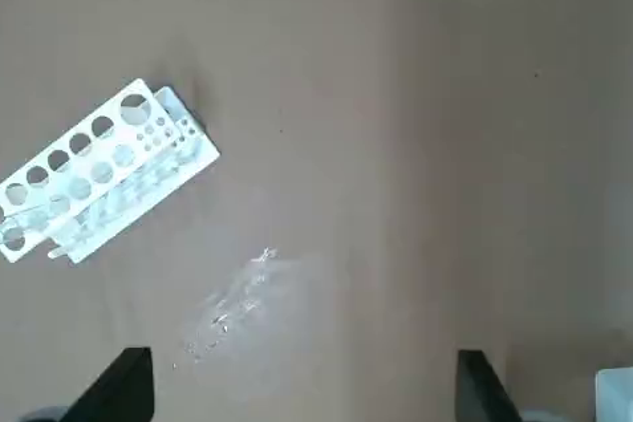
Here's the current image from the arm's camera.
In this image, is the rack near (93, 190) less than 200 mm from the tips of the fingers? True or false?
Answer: False
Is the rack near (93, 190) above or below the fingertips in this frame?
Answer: Above
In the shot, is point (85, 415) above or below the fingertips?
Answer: Below
